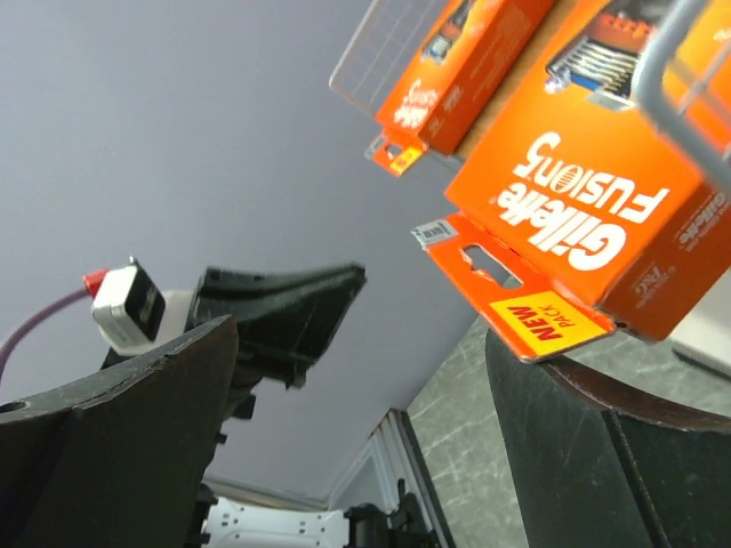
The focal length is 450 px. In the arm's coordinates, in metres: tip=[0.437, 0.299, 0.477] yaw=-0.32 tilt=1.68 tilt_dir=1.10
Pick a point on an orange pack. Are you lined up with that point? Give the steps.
Orange pack: at (478, 37)
Spot straight below the gripper: (410, 353)
Gap right in the image ≈ 0.079 m
Gap up in the image ≈ 0.158 m
Image right, in the arm's axes = (cos(yaw), sin(yaw)) = (cos(-0.32), sin(-0.32)) = (0.949, -0.315)
Image up, in the arm's axes = (-sin(yaw), cos(yaw)) = (0.315, 0.949)
Move = gap right × image right + gap up × image up = 0.079 × (0.949, -0.315) + 0.158 × (0.315, 0.949) = (0.125, 0.125) m
Goal = tip + move = (0.437, 0.299) + (0.125, 0.125) = (0.562, 0.424) m
Length of the move = √(0.125² + 0.125²) = 0.177 m
Lined up (within 0.02 m)? 0.177 ≥ 0.02, so no
